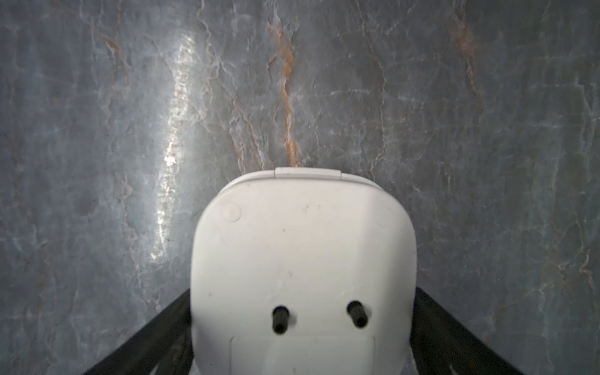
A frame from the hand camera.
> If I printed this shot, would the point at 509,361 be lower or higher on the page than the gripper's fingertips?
lower
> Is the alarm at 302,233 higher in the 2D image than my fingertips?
yes
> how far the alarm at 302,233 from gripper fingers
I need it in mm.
41
